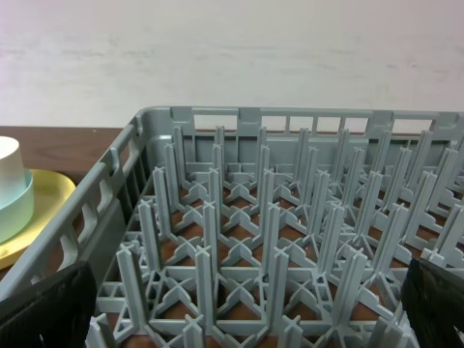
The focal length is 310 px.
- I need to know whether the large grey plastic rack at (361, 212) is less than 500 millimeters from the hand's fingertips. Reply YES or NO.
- YES
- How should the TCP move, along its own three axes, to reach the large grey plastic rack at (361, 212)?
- right: 124 millimeters, down: 106 millimeters and forward: 216 millimeters
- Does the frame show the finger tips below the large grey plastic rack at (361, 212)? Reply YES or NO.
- YES
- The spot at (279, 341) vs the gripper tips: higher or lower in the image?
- lower
